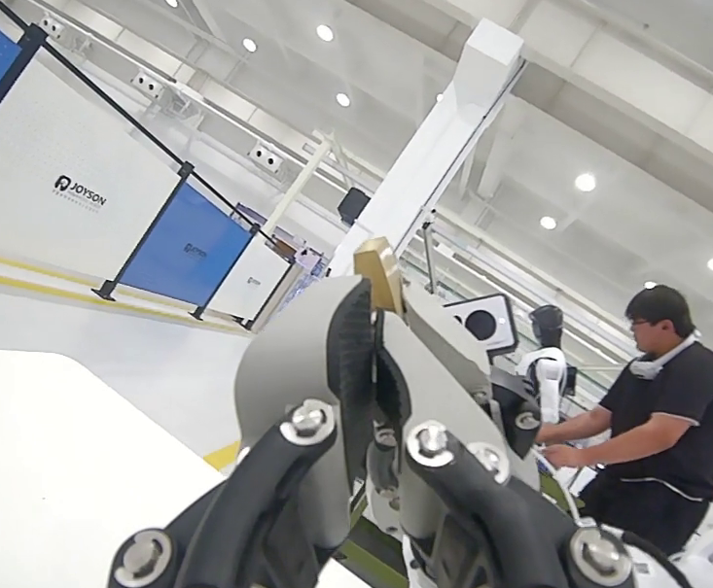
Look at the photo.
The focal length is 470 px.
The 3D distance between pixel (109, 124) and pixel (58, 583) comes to 2.90 m.
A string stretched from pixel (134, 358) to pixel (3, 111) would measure 1.34 m.
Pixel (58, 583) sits 0.33 m from the camera.
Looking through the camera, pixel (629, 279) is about 7.55 m away.
